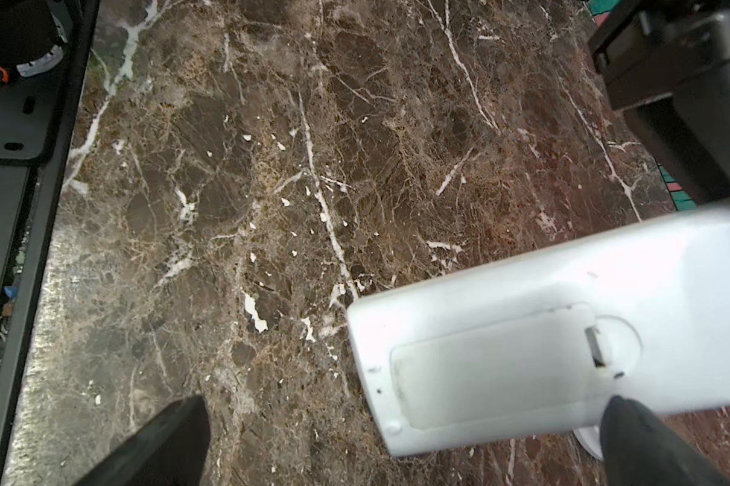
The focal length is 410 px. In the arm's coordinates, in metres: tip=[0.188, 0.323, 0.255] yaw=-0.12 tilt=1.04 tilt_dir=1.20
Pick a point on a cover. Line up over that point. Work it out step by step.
Cover: pixel (492, 373)
Spot straight below the gripper: (266, 438)
Offset right in the picture ≈ 0.032 m
Offset up in the picture ≈ 0.013 m
Picture right, in the arm's axes = (cos(yaw), sin(yaw)) = (cos(-0.12), sin(-0.12)) = (0.993, -0.120)
Picture up, in the arm's axes = (-sin(yaw), cos(yaw)) = (0.120, 0.993)
Move = offset right · picture right + offset up · picture up = 0.032 · (0.993, -0.120) + 0.013 · (0.120, 0.993) = (0.033, 0.009) m
Target = tip + move = (0.188, 0.323) + (0.033, 0.009) = (0.221, 0.332) m
Length of the move = √(0.033² + 0.009²) = 0.034 m
Lined up before moving (within 0.02 m)? 0.034 ≥ 0.02, so no
